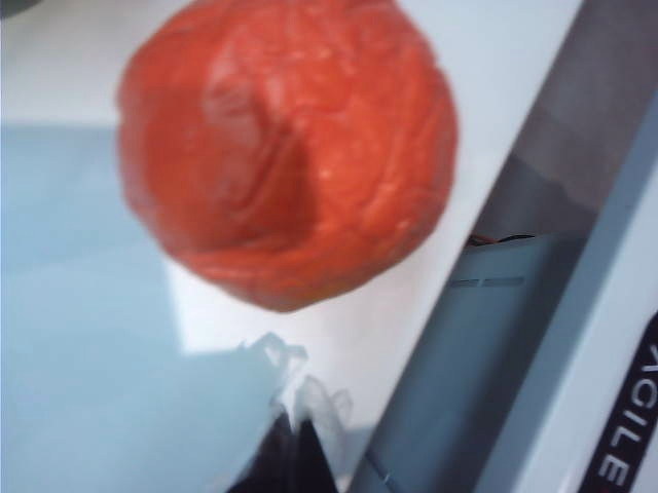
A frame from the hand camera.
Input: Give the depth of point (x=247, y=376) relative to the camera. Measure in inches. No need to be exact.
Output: About 6 inches.
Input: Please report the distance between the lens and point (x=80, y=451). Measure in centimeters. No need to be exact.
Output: About 13 centimeters.
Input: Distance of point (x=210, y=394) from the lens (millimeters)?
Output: About 137 millimeters.
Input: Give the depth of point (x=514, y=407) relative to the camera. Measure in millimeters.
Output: About 216 millimeters.
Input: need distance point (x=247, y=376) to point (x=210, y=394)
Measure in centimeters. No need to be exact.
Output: About 1 centimeter.
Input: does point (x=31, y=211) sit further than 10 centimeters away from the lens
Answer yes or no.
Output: Yes.
